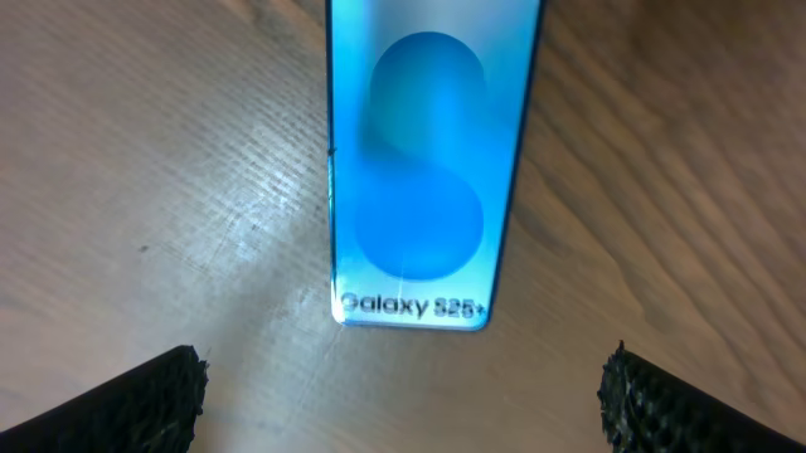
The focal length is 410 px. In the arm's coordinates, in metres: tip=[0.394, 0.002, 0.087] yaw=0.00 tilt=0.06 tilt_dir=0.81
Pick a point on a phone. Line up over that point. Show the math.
Phone: pixel (423, 176)
Going straight down, the gripper lands at: (395, 224)
Offset right in the image ≈ 0.011 m
Offset up in the image ≈ 0.021 m
Image right, in the arm's axes = (cos(yaw), sin(yaw)) = (cos(0.00), sin(0.00)) = (1.000, 0.000)
Image up, in the arm's axes = (-sin(yaw), cos(yaw)) = (0.000, 1.000)
Move = offset right · image right + offset up · image up = 0.011 · (1.000, 0.000) + 0.021 · (0.000, 1.000) = (0.011, 0.021) m
New position = tip + move = (0.394, 0.002) + (0.011, 0.021) = (0.405, 0.023) m
Distance to move = √(0.011² + 0.021²) = 0.024 m
Lined up already (within 0.02 m)? 0.024 ≥ 0.02, so no
